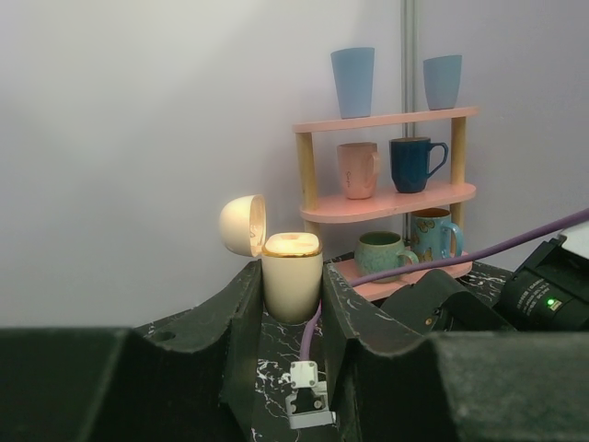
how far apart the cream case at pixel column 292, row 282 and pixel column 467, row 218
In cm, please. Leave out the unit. 91.7
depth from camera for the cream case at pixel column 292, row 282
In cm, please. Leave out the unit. 12.3
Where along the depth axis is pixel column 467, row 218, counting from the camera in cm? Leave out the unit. 92.3
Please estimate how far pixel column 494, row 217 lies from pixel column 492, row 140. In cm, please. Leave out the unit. 18.5
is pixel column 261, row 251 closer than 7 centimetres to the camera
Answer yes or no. No
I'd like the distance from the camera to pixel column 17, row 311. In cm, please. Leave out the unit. 60.1
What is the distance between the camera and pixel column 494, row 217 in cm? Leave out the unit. 86.4
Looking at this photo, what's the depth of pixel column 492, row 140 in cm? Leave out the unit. 82.4
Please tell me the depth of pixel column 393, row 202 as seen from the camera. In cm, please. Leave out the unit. 71.8
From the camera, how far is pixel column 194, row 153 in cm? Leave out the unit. 70.9
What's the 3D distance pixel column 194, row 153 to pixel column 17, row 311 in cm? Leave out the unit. 41.1
